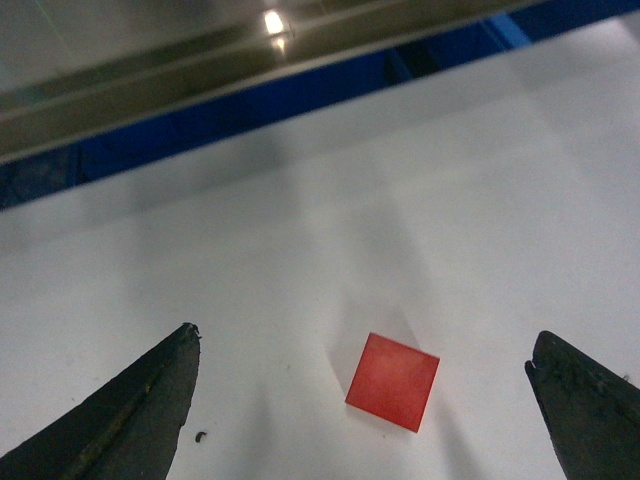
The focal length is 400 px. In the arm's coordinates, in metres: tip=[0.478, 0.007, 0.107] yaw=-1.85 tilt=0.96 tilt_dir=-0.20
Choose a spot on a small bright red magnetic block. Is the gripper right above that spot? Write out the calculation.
Small bright red magnetic block: pixel (392, 382)
Going straight down, the gripper lands at: (369, 381)
Offset right in the picture ≈ 0.011 m
Offset up in the picture ≈ -0.001 m
Picture right, in the arm's axes = (cos(yaw), sin(yaw)) = (cos(-1.85), sin(-1.85)) = (-0.276, -0.961)
Picture up, in the arm's axes = (-sin(yaw), cos(yaw)) = (0.961, -0.276)
Move = offset right * picture right + offset up * picture up = 0.011 * (-0.276, -0.961) + (-0.001) * (0.961, -0.276) = (-0.004, -0.010) m
Goal = tip + move = (0.478, 0.007) + (-0.004, -0.010) = (0.474, -0.003) m
Length of the move = sqrt((-0.004)^2 + (-0.010)^2) = 0.011 m
Lined up (within 0.02 m)? 0.011 < 0.02, so yes
